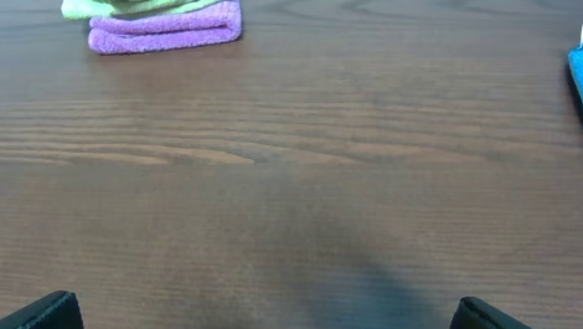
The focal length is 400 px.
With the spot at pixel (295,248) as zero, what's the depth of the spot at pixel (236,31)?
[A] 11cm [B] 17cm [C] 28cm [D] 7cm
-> B
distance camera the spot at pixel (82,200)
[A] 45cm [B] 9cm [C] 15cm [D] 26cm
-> D
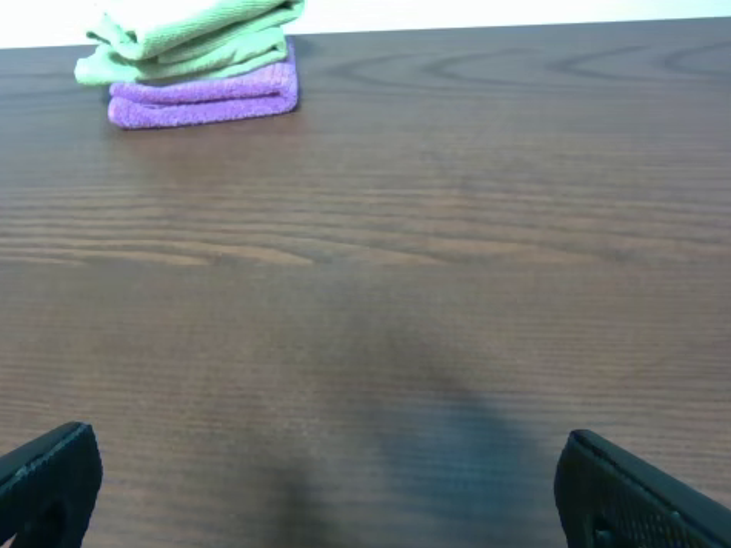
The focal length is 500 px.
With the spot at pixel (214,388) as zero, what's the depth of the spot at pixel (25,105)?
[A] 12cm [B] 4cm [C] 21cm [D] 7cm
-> C
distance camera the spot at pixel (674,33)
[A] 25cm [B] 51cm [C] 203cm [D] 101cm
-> B
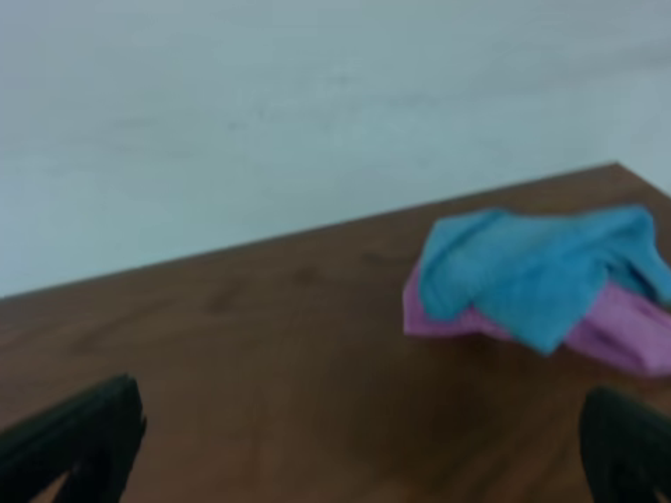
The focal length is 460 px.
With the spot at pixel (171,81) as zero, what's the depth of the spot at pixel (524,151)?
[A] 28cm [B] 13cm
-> B
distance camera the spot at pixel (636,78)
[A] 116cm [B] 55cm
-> B
